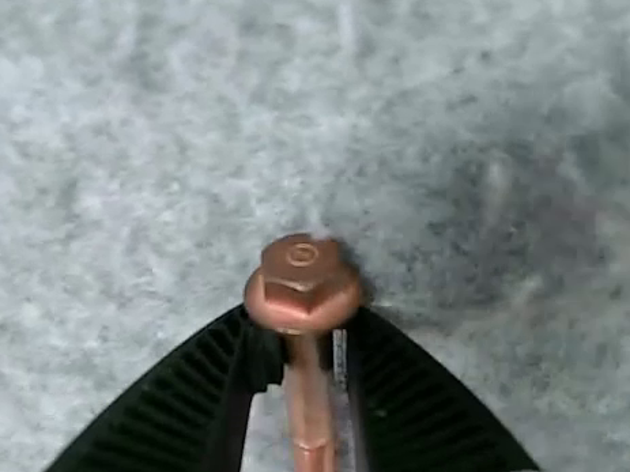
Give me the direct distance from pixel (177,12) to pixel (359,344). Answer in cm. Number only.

6.2

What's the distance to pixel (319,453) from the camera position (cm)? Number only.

12.7

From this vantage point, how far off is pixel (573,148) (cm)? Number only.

9.8

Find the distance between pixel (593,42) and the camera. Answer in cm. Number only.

8.9

